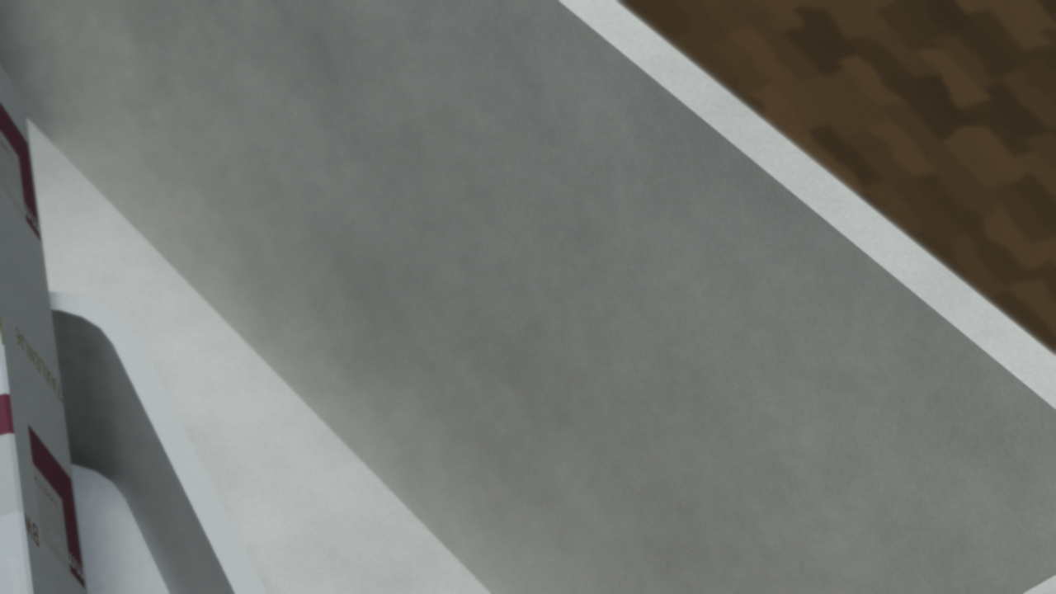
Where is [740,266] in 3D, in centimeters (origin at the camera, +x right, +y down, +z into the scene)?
(3.7, -0.5, 56.4)

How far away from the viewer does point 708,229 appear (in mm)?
568

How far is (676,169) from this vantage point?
1.866ft

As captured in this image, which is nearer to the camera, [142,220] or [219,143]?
[219,143]

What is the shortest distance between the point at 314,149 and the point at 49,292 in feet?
0.214

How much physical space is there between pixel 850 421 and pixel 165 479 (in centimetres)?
17.3

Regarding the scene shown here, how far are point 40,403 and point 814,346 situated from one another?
0.177 m

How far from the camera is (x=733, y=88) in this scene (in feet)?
6.144

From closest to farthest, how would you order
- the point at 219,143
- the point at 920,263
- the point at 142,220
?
the point at 920,263, the point at 219,143, the point at 142,220

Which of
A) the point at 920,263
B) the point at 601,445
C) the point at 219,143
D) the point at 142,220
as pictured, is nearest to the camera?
the point at 920,263

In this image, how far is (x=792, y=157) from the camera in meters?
0.548

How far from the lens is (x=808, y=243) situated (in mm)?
543

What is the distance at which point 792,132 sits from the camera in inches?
72.59

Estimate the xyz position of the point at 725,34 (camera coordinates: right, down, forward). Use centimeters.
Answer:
(11.7, -15.5, 191.2)

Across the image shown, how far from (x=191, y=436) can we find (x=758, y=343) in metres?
0.203

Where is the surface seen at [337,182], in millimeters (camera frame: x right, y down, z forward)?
(-40, -24, 684)

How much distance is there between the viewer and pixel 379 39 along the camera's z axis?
0.643 metres

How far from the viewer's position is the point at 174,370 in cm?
75.0

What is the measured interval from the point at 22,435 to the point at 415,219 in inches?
3.60

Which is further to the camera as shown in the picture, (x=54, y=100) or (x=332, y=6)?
(x=54, y=100)

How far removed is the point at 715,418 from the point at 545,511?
0.265 feet

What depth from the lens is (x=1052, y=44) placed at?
191.4cm

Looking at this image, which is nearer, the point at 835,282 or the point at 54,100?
the point at 835,282
